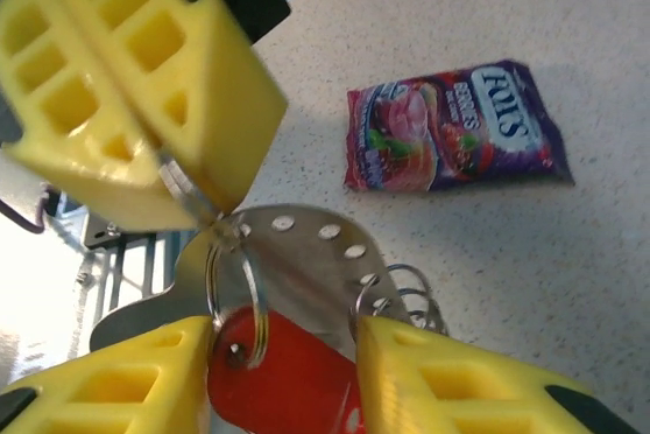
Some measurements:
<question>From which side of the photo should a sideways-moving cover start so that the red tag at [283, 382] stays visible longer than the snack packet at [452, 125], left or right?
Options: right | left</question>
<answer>right</answer>
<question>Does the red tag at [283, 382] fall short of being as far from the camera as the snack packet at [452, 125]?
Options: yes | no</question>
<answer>yes</answer>
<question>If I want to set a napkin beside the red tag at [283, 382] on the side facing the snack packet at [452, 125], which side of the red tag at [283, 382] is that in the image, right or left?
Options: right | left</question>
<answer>right</answer>
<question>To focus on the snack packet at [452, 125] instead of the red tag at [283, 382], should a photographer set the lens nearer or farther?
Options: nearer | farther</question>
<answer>farther</answer>
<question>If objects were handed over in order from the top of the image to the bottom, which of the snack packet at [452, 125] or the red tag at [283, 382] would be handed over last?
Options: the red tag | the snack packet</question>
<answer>the red tag</answer>
